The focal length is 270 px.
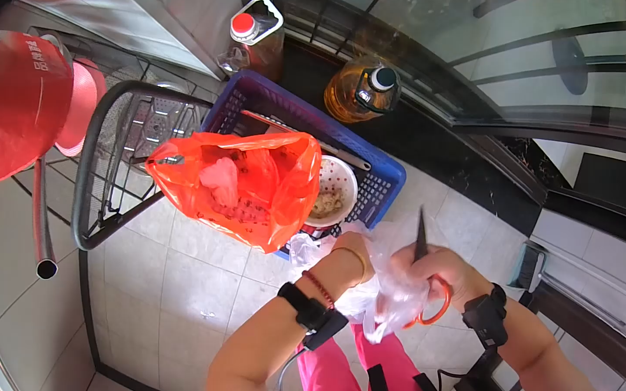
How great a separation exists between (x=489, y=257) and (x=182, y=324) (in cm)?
140.6

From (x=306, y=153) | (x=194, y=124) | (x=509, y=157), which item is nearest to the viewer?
(x=306, y=153)

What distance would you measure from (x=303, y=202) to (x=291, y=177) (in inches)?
2.20

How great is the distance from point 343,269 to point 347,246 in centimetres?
4.0

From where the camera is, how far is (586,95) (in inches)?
34.00

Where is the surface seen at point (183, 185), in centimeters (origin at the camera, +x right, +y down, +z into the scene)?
(-22.0, -2.0, 41.8)

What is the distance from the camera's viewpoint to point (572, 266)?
31.42 inches

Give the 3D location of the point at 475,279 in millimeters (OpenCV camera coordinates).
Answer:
(196, 102, 271)

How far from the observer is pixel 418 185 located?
906mm

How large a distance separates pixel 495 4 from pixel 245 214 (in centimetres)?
122.1

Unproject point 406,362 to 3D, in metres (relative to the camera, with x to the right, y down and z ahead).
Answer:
(0.205, 0.382, 0.500)

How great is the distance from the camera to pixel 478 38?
76.8cm

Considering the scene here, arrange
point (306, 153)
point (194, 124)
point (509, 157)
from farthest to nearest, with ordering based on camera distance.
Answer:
1. point (509, 157)
2. point (194, 124)
3. point (306, 153)

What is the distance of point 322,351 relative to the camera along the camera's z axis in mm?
534

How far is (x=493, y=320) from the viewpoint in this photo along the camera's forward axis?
225 mm

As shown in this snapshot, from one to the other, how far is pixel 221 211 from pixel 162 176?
0.869 feet

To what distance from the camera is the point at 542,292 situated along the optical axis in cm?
104.4

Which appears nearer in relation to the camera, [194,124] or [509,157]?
[194,124]

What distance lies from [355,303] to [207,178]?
44.0 centimetres

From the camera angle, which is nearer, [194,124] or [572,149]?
[194,124]

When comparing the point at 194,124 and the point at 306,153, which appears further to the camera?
the point at 194,124

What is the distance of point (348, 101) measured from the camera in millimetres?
669

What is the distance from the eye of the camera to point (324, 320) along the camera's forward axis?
1.051ft
